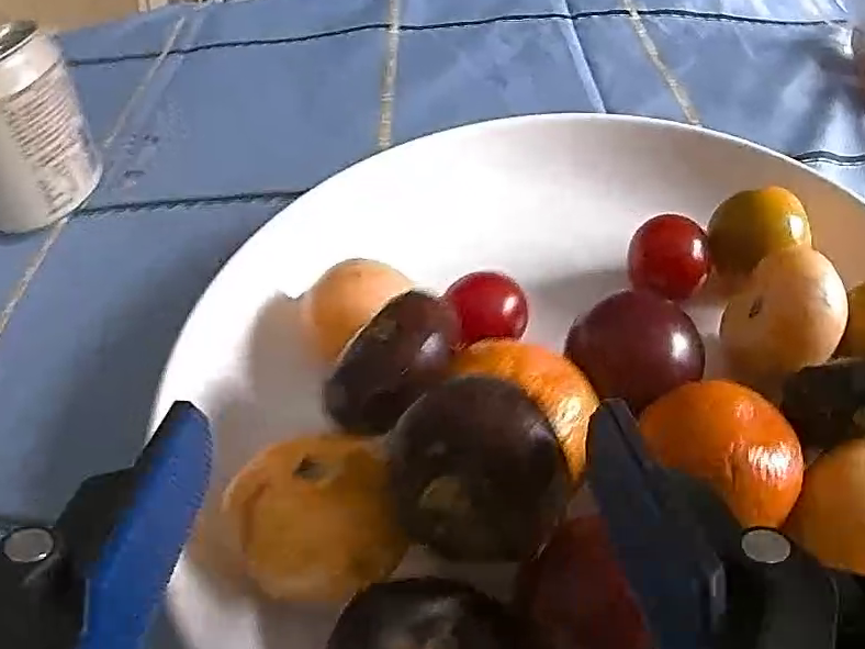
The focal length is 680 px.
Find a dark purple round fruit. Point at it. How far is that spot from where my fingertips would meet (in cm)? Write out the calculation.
Where the fingertips would meet: pixel (400, 413), depth ≈ 13.1 cm
Dark purple round fruit: pixel (478, 468), depth ≈ 12.6 cm
Ahead = object depth − fingertip depth = 12.6 − 13.1 = -0.5 cm
Right of the fingertips ≈ 1.5 cm
Down from the fingertips ≈ 1.0 cm
Straight-line distance = √(ahead² + right² + down²) = √((-0.5)² + 1.5² + 1.0²) = 1.9 cm
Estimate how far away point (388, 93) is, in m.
0.358
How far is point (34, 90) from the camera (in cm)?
26.1
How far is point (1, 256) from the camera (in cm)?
28.2
